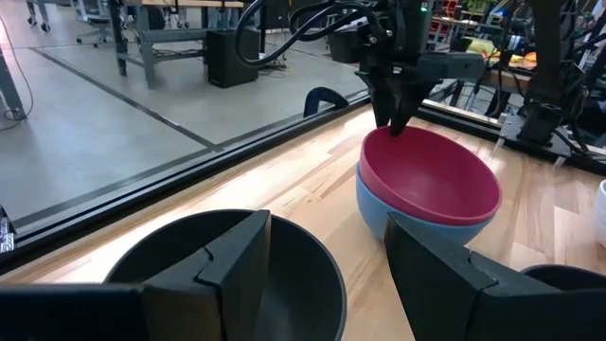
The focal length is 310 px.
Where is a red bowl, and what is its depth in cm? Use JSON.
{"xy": [426, 175], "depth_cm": 37.7}
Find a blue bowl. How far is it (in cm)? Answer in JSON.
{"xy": [373, 208], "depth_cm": 31.4}
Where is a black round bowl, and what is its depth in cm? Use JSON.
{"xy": [304, 301], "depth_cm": 24.5}
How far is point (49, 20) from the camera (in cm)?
453.4
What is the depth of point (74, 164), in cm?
194.7
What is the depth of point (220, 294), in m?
0.056
